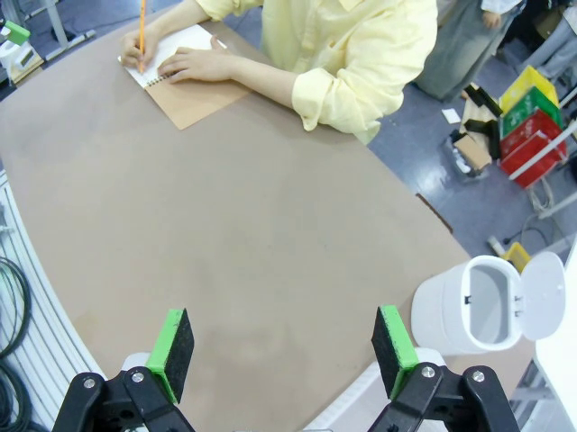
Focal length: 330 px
Q: ok so pixel (438, 181) and pixel (418, 68), which one is further away from the camera in this shot
A: Of pixel (438, 181) and pixel (418, 68), the camera is farther from pixel (438, 181).
Q: From where this photo was taken, how far away is pixel (296, 235)?
A: The camera's distance to pixel (296, 235) comes out to 0.51 m.
Q: Who's farther from the camera here, pixel (441, 265) or pixel (477, 14)?
A: Checking pixel (441, 265) against pixel (477, 14), the farther from the camera turns out to be pixel (477, 14).
Q: Pixel (551, 248) — depth?
A: Along the camera's viewing axis, pixel (551, 248) is 1.32 m out.
Q: Estimate the camera's range to pixel (72, 34).
A: Pixel (72, 34) lies at roughly 1.73 m from the camera.
Q: Checking: how far is pixel (438, 181) from pixel (477, 14)?
A: Measured in 3D, the distance from pixel (438, 181) to pixel (477, 14) is 1.01 m.
Q: Estimate, in the real 3D scene, the distance from pixel (418, 68) to pixel (551, 248).
A: The segment joining pixel (418, 68) and pixel (551, 248) has a length of 1.43 m.
